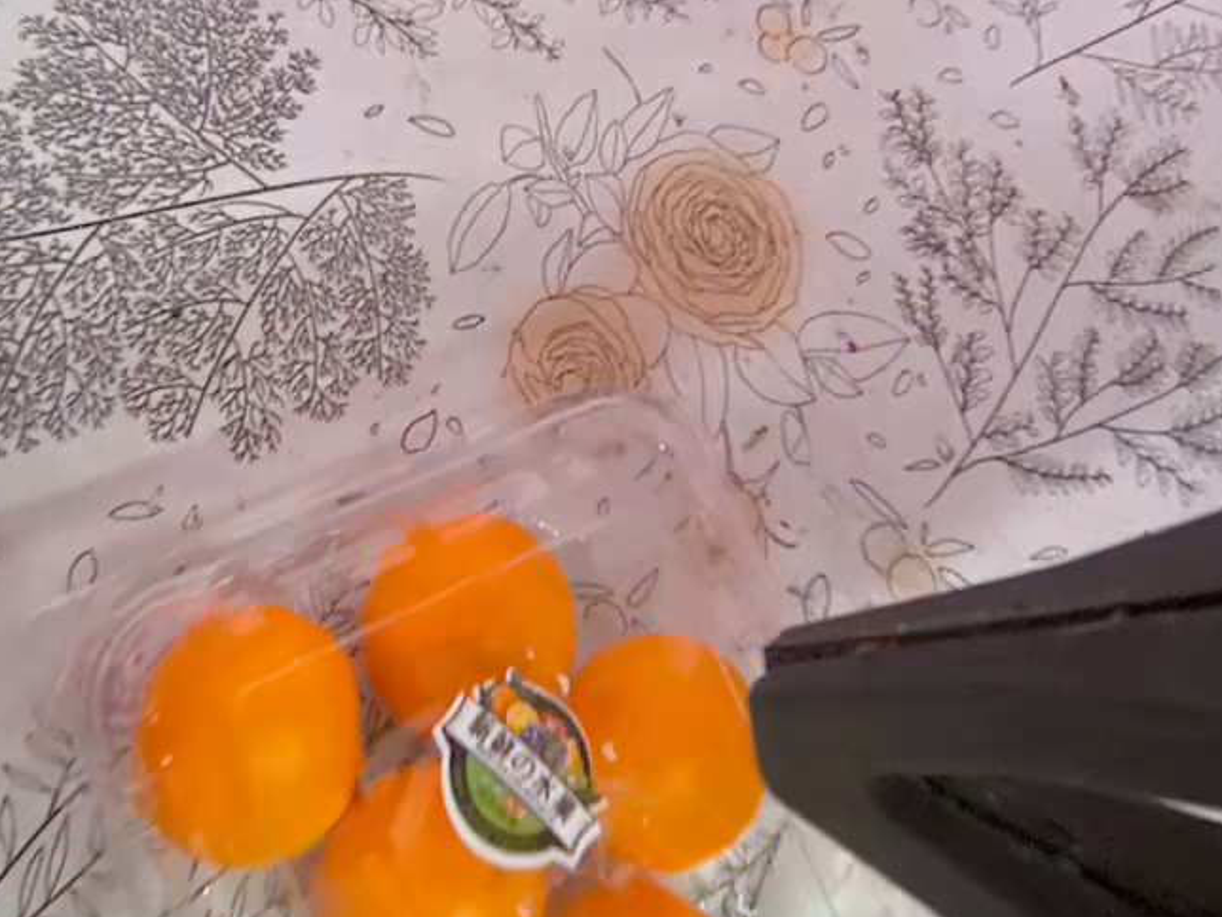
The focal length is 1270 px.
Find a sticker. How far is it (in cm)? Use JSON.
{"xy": [518, 779], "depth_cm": 17.0}
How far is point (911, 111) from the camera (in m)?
0.278
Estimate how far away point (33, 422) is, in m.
0.197
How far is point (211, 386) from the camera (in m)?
0.208
